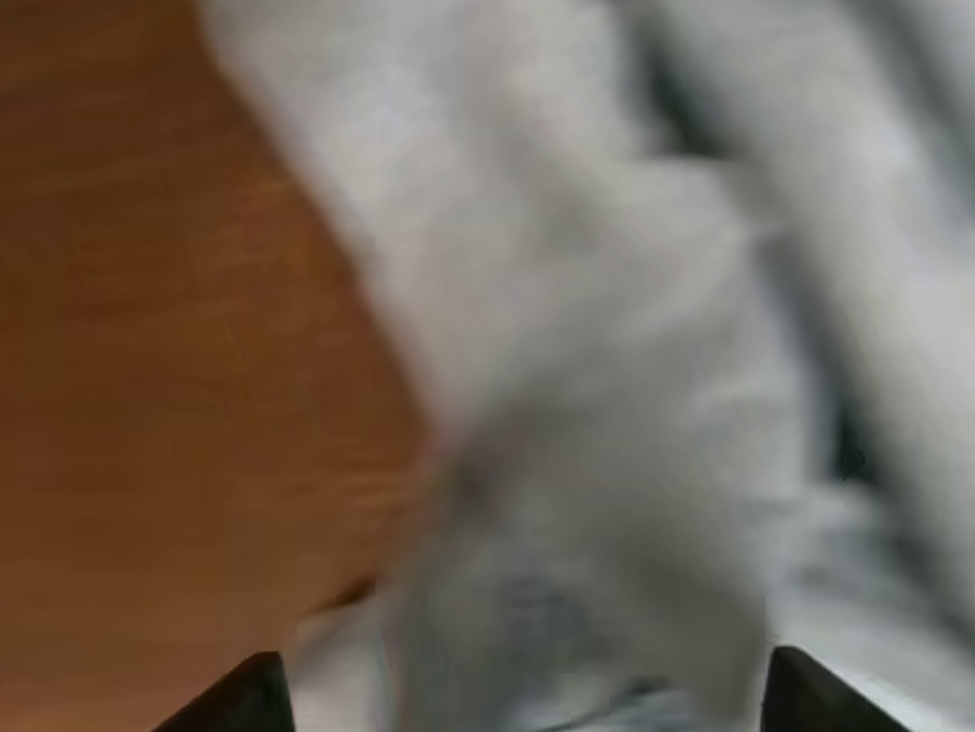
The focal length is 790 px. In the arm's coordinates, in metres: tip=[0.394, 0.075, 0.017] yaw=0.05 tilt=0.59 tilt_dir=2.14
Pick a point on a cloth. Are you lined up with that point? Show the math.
Cloth: pixel (751, 206)
Going straight down, the gripper lands at: (570, 653)
Error right in the image ~ 0.025 m
Error up in the image ~ 0.060 m
Image right, in the arm's axes = (cos(yaw), sin(yaw)) = (cos(0.05), sin(0.05)) = (0.999, 0.050)
Image up, in the arm's axes = (-sin(yaw), cos(yaw)) = (-0.050, 0.999)
Move = error right * image right + error up * image up = 0.025 * (0.999, 0.050) + 0.060 * (-0.050, 0.999) = (0.022, 0.061) m
Target = tip + move = (0.394, 0.075) + (0.022, 0.061) = (0.416, 0.136) m
Length of the move = sqrt(0.022**2 + 0.061**2) = 0.065 m
Lined up (within 0.02 m)? 0.065 >= 0.02, so no
